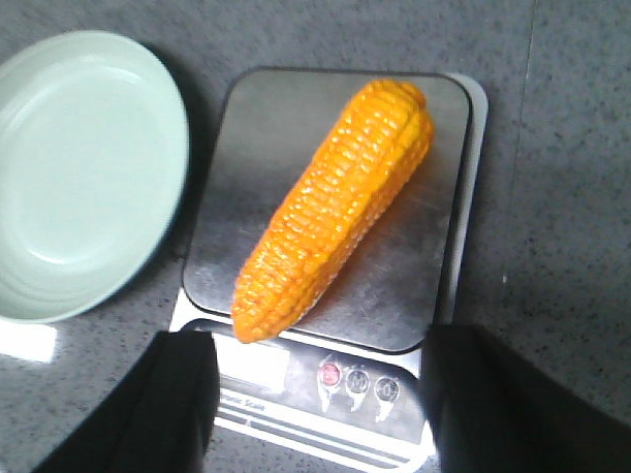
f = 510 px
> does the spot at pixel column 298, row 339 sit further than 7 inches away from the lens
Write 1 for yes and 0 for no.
1
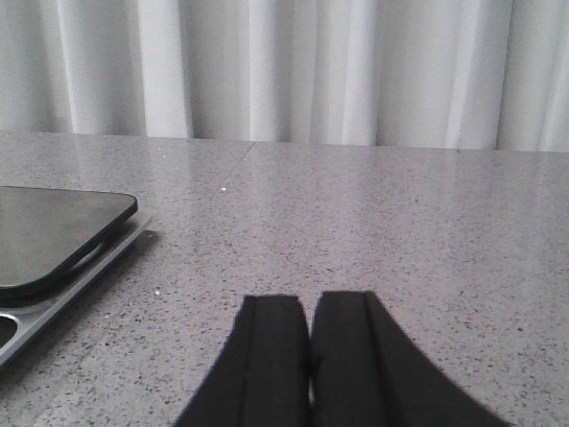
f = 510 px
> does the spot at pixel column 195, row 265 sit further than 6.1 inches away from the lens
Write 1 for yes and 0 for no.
1
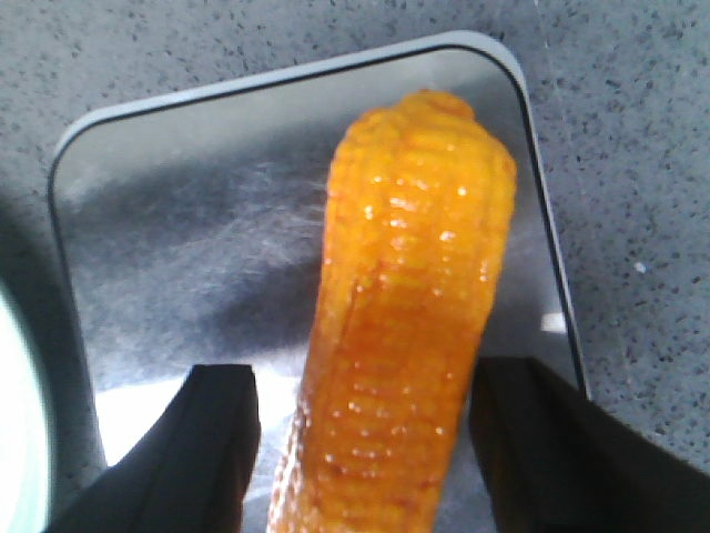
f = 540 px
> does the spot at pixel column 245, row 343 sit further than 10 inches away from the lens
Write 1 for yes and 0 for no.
0
